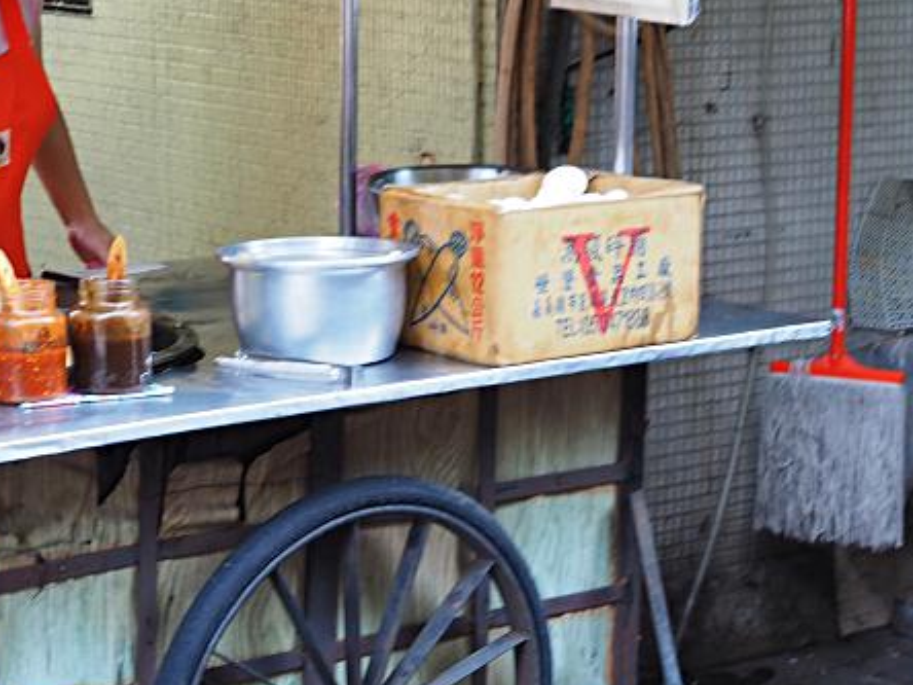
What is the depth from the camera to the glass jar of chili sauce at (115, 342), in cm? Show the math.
Edges: (110, 276), (110, 394)
True span across the view ≈ 17.9 cm
Span in the image = 394 − 276 = 118 px
Focal length ≈ 2420 px
Depth = focal length × true span ÷ span in the image = 2420 × 17.9 ÷ 118 = 367.1 cm
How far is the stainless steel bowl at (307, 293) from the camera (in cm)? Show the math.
Edges: (219, 254), (417, 253)
True span across the view ≈ 31.3 cm
Span in the image = √((417 − 219)² + (254 − 253)²) = 198 px
Depth = focal length × true span ÷ span in the image = 2420 × 31.3 ÷ 198 = 382.6 cm
